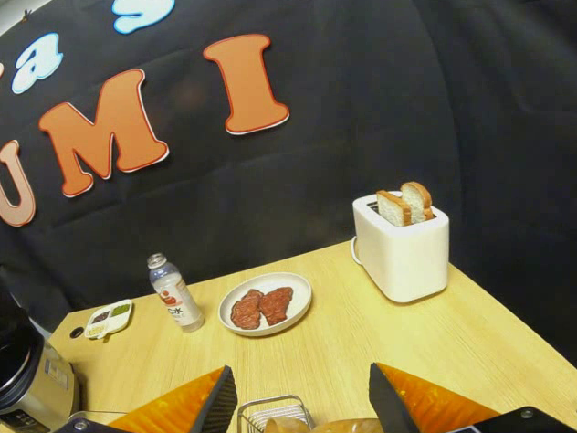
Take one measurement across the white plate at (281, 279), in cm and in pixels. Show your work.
Physical size ≈ 20.3 cm
Edge pixels: (219, 318), (311, 291)
Size in the image = √((311 − 219)² + (318 − 291)²) = 96 px
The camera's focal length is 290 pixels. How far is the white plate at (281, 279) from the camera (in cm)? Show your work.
Depth = focal length × physical size ÷ size in the image = 290 × 20.3 ÷ 96 = 61.3 cm
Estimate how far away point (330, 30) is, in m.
0.563
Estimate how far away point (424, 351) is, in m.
0.378
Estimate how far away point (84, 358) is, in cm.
53.6
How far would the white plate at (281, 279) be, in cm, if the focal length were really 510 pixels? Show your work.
Depth = focal length × physical size ÷ size in the image = 510 × 20.3 ÷ 96 = 107.8 cm
